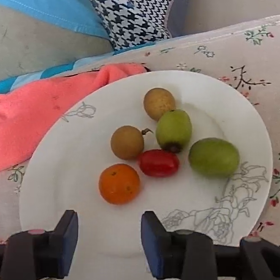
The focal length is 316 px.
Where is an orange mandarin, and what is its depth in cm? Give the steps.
Position in the image: (119, 183)
Edge pixels: (99, 191), (139, 177)
Span in pixels = √((139 - 99)² + (191 - 177)²) = 42 px
Actual span ≈ 3.1 cm
Depth = focal length · actual span / span in pixels = 316 · 3.1 / 42 = 23.3 cm
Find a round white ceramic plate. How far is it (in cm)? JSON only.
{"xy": [68, 198], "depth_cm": 26.2}
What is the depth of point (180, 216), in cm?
21.2
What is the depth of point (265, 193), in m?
0.18
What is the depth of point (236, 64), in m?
0.29
